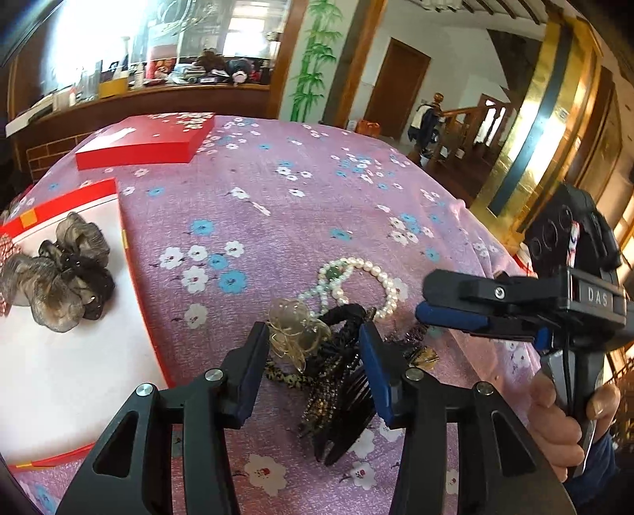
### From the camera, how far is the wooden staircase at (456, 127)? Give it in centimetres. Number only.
234.8

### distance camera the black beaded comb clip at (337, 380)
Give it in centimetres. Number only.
12.5

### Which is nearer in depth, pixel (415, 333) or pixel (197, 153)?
pixel (415, 333)

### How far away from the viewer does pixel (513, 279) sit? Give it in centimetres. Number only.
8.8

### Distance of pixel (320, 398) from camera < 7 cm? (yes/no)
no

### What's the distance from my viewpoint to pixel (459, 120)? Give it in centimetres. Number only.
227.5

